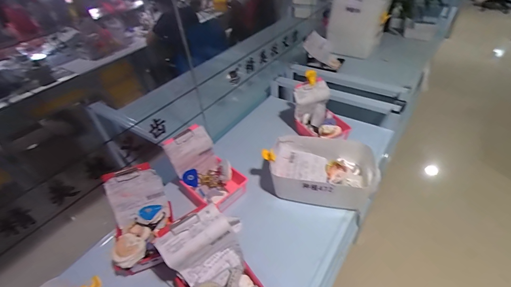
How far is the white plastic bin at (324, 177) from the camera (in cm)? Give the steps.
Edges: (269, 165), (380, 178)
True span ≈ 36.9 cm
Span in the image = sqrt((380 - 269)^2 + (178 - 165)^2) = 112 px
Focal length ≈ 260 px
Depth = focal length * true span / span in the image = 260 * 36.9 / 112 = 85.7 cm
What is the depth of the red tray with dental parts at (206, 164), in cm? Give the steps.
Edges: (173, 136), (231, 204)
True span ≈ 29.0 cm
Span in the image = sqrt((231 - 173)^2 + (204 - 136)^2) = 89 px
Depth = focal length * true span / span in the image = 260 * 29.0 / 89 = 84.7 cm
